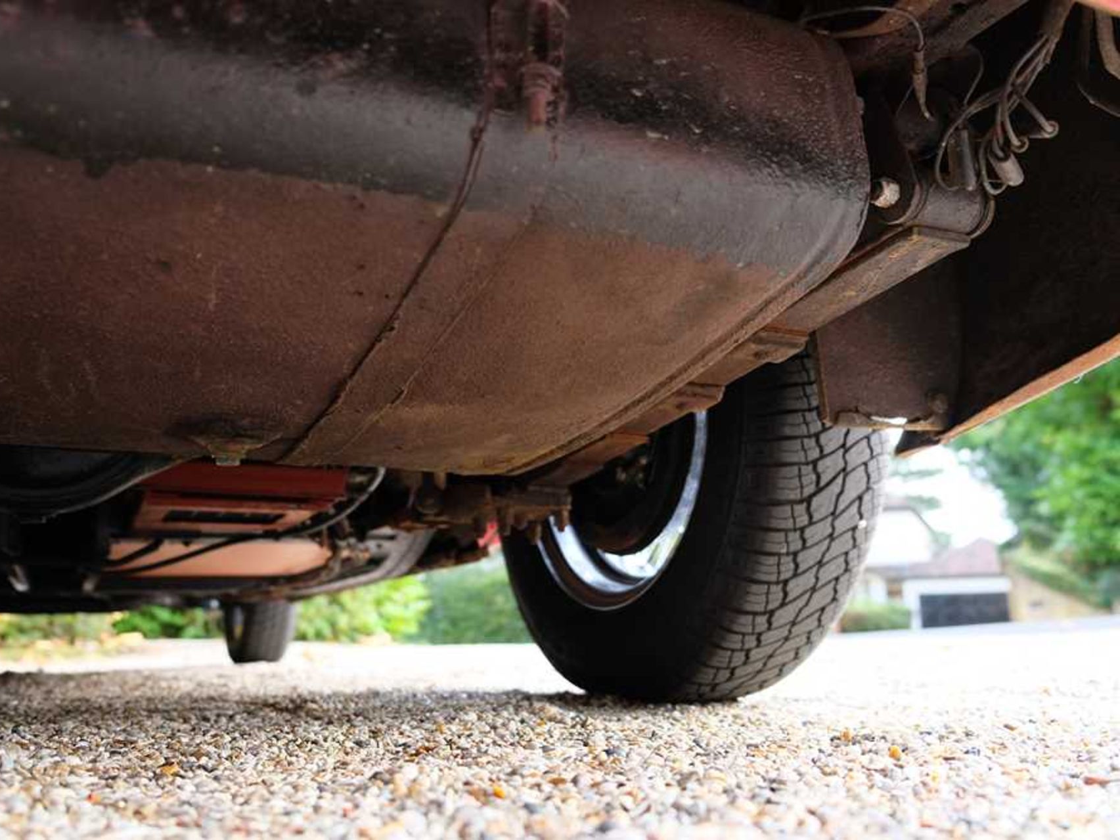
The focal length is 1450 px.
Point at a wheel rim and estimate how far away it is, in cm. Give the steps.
Pixel: (642, 554)
Endpoints: (571, 597), (705, 423)
Apparent size = √((705 − 571)² + (597 − 423)²) = 220 px
Actual size ≈ 28.3 cm
Distance = focal length × actual size ÷ apparent size = 1450 × 28.3 ÷ 220 = 186.5 cm
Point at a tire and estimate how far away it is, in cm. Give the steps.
Pixel: (726, 555)
Endpoints: (583, 687), (870, 430)
Apparent size = √((870 − 583)² + (687 − 430)²) = 385 px
Actual size ≈ 44.8 cm
Distance = focal length × actual size ÷ apparent size = 1450 × 44.8 ÷ 385 = 168.7 cm
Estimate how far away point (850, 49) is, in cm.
125.4
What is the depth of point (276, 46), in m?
1.086
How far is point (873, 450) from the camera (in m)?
1.699
